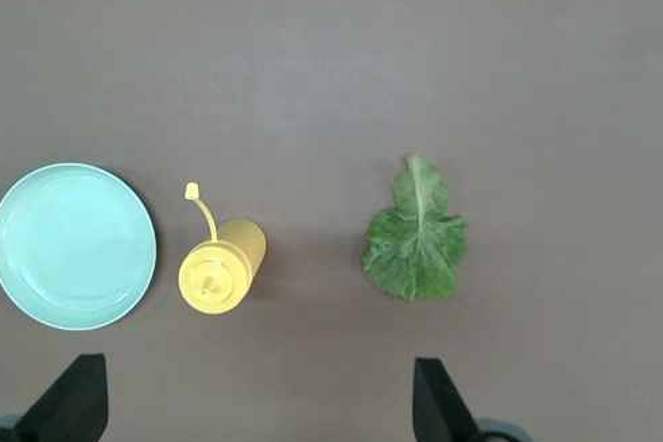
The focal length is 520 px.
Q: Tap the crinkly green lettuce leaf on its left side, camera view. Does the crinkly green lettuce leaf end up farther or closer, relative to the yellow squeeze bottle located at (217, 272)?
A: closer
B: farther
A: B: farther
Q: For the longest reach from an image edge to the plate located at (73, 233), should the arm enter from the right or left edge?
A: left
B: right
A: B: right
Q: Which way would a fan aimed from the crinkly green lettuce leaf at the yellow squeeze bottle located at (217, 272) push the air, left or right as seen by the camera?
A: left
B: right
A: A: left
